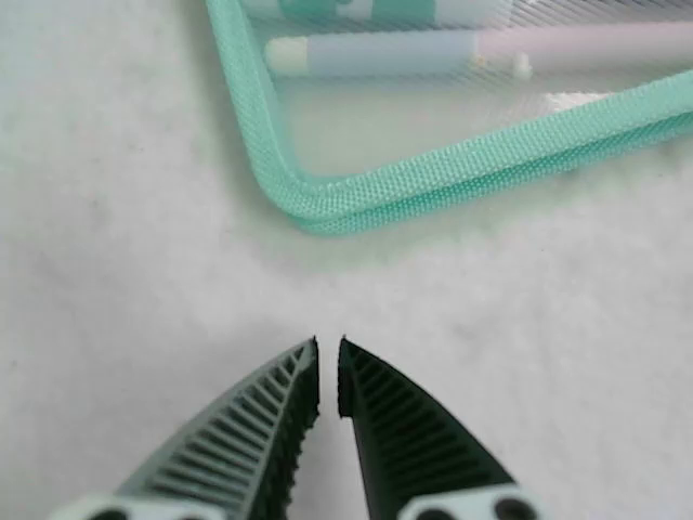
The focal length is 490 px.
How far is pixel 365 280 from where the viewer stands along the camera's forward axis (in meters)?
0.183

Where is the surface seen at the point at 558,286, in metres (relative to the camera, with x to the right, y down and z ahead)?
(0.077, 0.010, 0.179)

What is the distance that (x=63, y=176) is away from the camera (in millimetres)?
196

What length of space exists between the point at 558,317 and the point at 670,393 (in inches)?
1.79

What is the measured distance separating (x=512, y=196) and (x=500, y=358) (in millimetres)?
60

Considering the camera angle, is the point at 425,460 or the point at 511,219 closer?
the point at 425,460

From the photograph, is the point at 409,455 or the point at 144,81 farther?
the point at 144,81

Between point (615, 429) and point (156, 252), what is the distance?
0.177 meters

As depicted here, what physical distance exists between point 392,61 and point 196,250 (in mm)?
105

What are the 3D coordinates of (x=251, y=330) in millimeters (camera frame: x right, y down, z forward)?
(-35, 26, 179)

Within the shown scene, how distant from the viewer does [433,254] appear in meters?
0.183

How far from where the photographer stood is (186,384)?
176 millimetres

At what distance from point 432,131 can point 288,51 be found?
63 mm

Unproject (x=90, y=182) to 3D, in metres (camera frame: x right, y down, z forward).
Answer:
(-0.101, -0.031, 0.195)

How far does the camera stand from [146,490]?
79mm

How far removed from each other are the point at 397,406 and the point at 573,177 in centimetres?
12.7

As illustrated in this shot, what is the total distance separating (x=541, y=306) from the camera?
0.178 metres

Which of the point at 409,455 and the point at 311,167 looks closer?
the point at 409,455

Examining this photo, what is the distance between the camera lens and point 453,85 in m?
0.191

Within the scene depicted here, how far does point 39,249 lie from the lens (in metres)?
0.191

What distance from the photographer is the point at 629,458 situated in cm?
16.8
